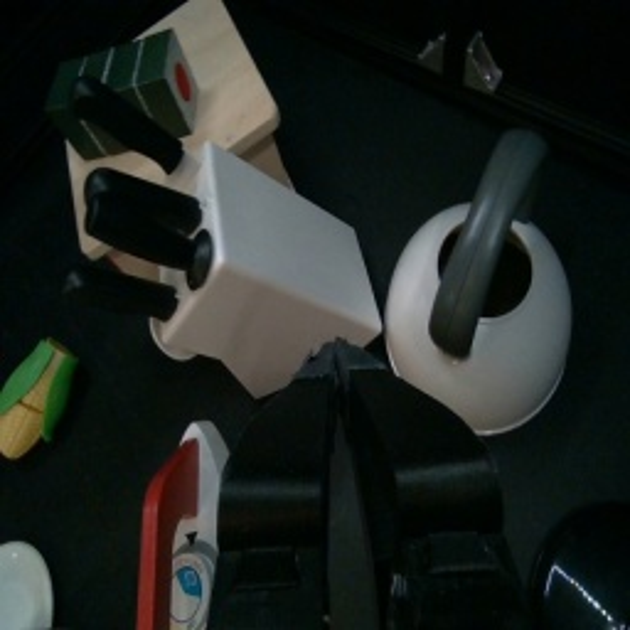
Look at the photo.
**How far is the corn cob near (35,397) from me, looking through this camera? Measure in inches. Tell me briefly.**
The camera is separated from the corn cob near (35,397) by 12.8 in.

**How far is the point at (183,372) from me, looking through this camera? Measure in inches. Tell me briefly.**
The camera is separated from the point at (183,372) by 13.2 in.

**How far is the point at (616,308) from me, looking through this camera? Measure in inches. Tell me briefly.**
The camera is separated from the point at (616,308) by 10.5 in.

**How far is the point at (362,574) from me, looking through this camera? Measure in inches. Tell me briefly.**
The camera is separated from the point at (362,574) by 9.6 in.

